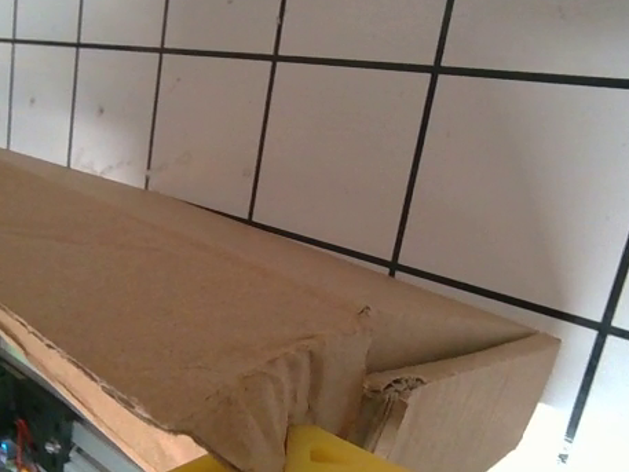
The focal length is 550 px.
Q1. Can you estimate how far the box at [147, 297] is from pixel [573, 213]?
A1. 20.5 cm

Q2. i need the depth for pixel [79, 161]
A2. 43.3 cm

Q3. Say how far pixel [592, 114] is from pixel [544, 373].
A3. 11.1 cm

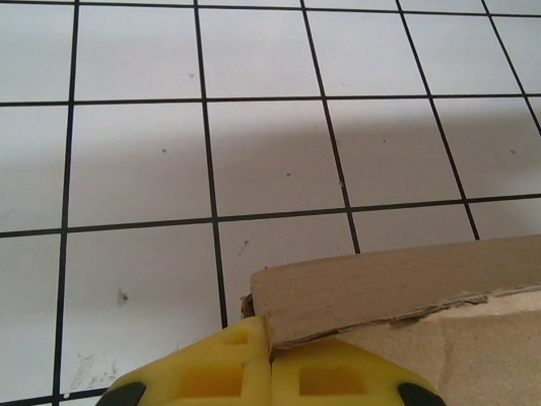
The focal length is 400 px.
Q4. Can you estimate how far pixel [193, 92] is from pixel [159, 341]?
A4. 18.6 cm

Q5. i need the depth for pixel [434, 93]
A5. 35.9 cm

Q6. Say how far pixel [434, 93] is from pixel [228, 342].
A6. 34.4 cm

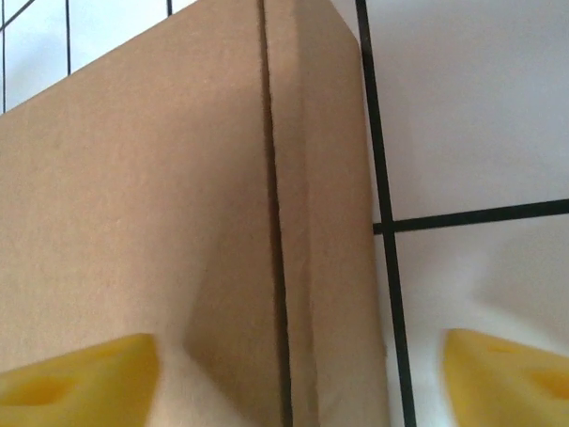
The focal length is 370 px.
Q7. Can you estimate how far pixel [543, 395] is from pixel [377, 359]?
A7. 6.0 cm

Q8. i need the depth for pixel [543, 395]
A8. 6.0 cm

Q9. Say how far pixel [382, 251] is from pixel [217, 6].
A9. 9.0 cm

